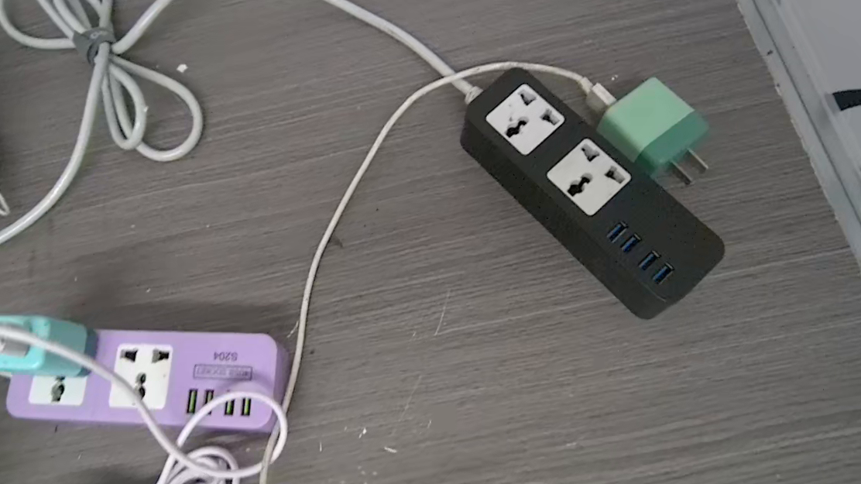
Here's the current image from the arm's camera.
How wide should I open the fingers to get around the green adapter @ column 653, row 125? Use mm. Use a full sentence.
The green adapter @ column 653, row 125 is approximately 46 millimeters in width.
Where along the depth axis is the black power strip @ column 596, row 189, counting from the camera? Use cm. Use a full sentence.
The black power strip @ column 596, row 189 has a depth from the camera of 29.8 centimeters.
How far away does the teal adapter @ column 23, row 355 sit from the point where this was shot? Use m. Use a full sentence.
The distance from the camera to the teal adapter @ column 23, row 355 is 0.260 meters.
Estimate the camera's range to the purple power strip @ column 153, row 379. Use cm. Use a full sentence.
The purple power strip @ column 153, row 379 appears at a camera distance of 29.3 centimeters.
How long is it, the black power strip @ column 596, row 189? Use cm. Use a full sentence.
The overall length of the black power strip @ column 596, row 189 works out to 15.8 centimeters.
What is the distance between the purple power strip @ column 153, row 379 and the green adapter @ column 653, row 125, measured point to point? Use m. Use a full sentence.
distance from the purple power strip @ column 153, row 379 to the green adapter @ column 653, row 125 is roughly 0.324 meters
